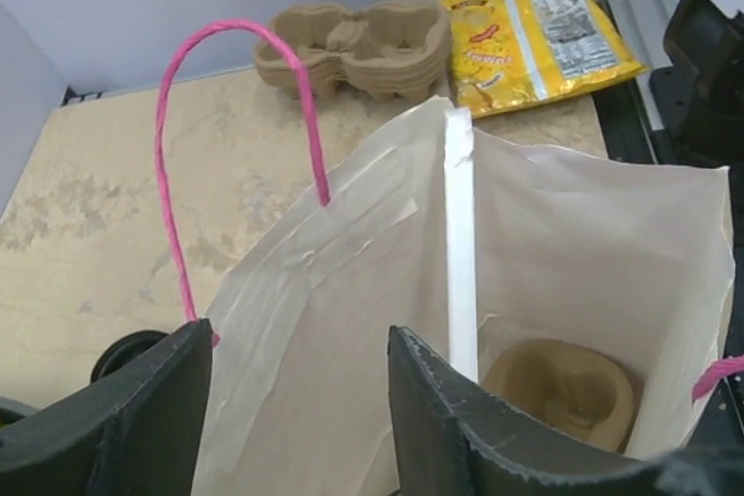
I need to line up with the bag near [603, 256]. How far sideways? Answer in a sentence. Answer: The lateral offset of the bag near [603, 256] from the gripper fingertips is 13.7 centimeters to the right.
How much farther forward along the gripper's axis is the bag near [603, 256] than the fingertips? Answer in a sentence. Answer: The forward offset of the bag near [603, 256] from the gripper's fingertips along the gripper's axis is 9.1 centimeters.
